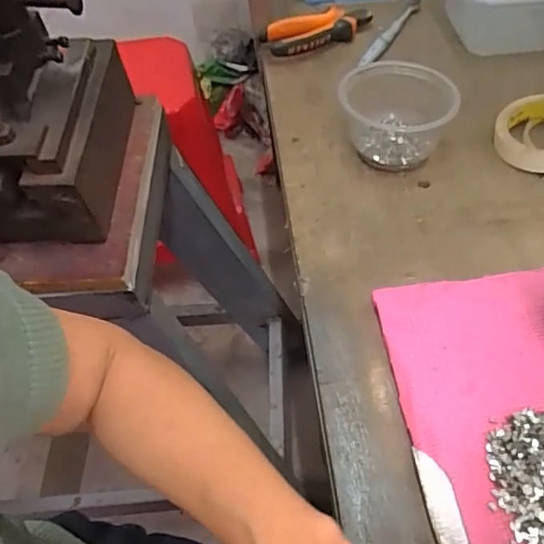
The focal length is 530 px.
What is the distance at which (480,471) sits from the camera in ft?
1.076

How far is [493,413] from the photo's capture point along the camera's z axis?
0.353 metres

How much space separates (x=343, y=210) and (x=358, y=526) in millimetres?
294

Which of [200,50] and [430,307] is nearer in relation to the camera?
[430,307]

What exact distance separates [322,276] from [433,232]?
117 mm

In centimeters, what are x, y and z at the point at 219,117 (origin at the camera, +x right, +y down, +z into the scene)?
(-13.0, -44.0, 168.2)

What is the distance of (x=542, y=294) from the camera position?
1.355 feet

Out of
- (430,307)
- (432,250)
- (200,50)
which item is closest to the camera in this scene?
(430,307)

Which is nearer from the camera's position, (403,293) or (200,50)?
(403,293)

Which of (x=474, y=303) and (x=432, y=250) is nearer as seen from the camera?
(x=474, y=303)

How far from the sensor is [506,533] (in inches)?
11.87

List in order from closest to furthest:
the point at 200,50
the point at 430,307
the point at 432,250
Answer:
the point at 430,307 → the point at 432,250 → the point at 200,50

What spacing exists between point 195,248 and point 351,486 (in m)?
0.621

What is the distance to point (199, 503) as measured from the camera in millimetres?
303

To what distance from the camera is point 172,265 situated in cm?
130.9

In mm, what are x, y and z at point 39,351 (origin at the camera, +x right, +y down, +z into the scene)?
(-118, 45, 301)

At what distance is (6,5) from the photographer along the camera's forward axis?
51.8 cm

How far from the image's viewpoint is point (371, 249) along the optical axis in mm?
486

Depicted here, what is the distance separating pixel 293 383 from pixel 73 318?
88.5cm

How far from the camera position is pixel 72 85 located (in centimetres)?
59.8

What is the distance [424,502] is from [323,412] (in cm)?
10.0

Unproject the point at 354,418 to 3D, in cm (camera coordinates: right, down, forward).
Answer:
(6.4, 11.1, 37.9)

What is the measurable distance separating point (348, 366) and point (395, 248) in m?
0.134
